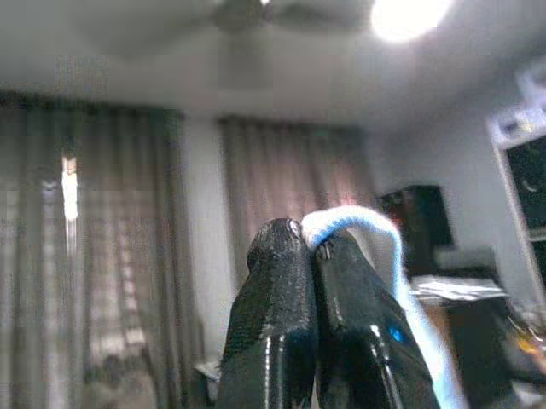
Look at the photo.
Using depth, how far is pixel (370, 298) from pixel (303, 249) (cm)?
1.8cm
Using depth, how far is pixel (340, 219) from pixel (337, 366)?
A. 3.8cm
B. 6.0cm
A. 3.8cm
Using depth, how far is pixel (339, 251) from pixel (351, 282) (cm)?
0.9cm
the camera and pixel (303, 249) more than 4.2cm apart?
A. No
B. Yes
B. Yes
